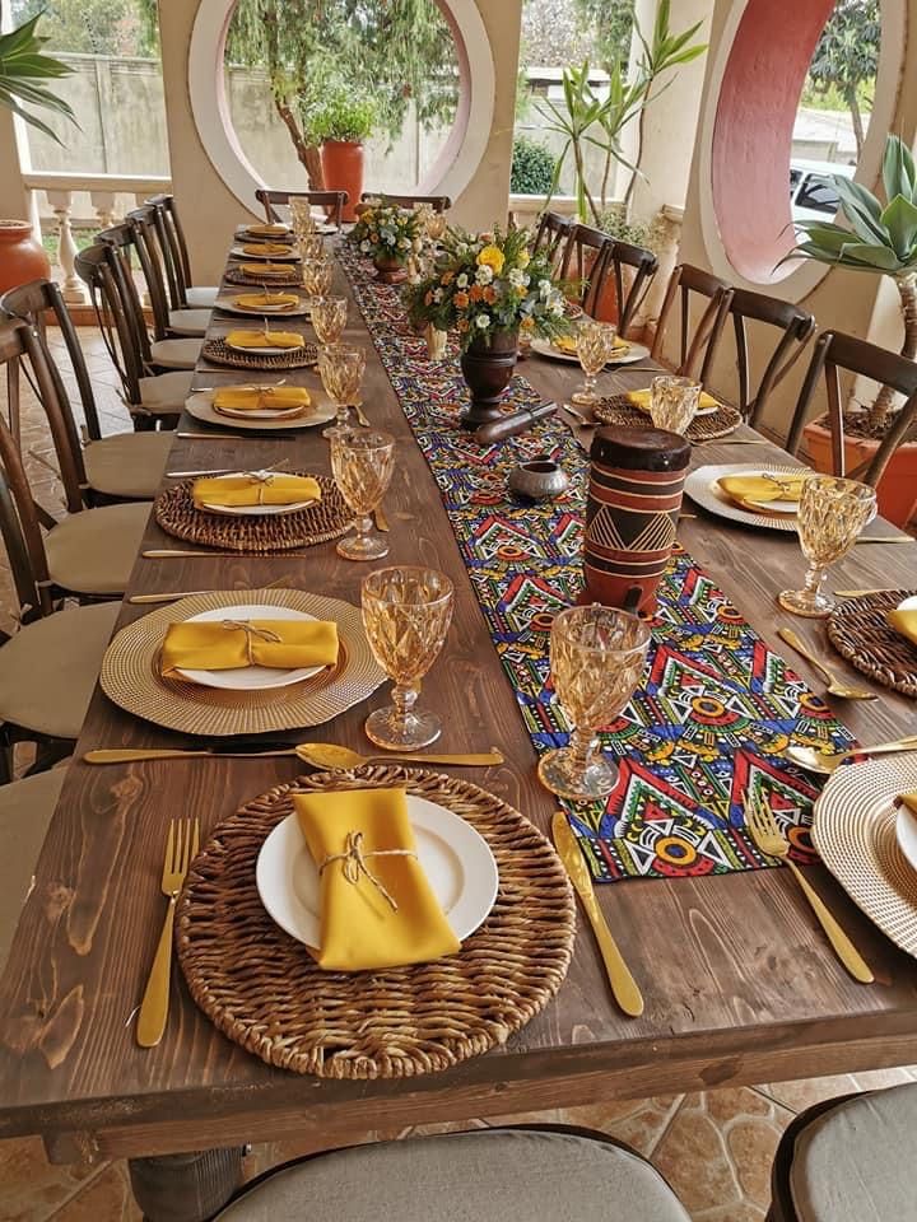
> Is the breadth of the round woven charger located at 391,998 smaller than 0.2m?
no
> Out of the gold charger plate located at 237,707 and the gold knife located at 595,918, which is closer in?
the gold knife
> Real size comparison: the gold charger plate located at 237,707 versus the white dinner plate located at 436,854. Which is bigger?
the gold charger plate
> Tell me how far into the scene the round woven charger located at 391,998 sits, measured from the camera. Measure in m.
1.18m
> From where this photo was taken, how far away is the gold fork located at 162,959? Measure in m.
1.21m
